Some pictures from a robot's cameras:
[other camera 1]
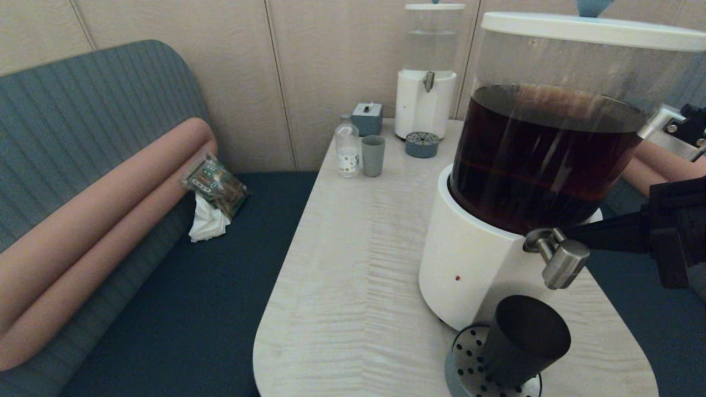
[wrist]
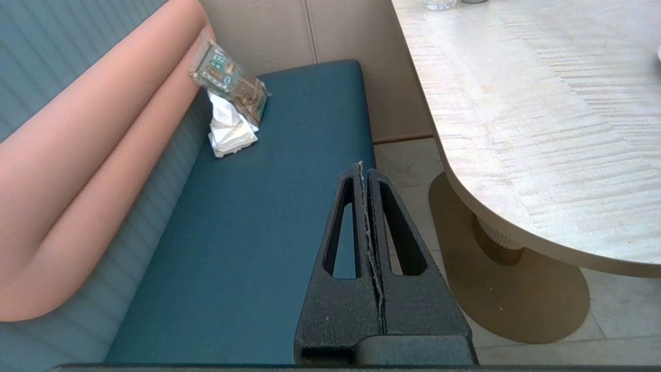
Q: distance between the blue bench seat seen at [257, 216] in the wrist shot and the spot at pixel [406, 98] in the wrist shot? Roughly 1.0 m
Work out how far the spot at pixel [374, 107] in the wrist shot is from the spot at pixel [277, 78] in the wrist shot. Roughly 0.5 m
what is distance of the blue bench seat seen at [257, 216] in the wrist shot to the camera Roughly 0.8 m
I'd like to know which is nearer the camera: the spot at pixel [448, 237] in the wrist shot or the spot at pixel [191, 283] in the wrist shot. The spot at pixel [191, 283] in the wrist shot
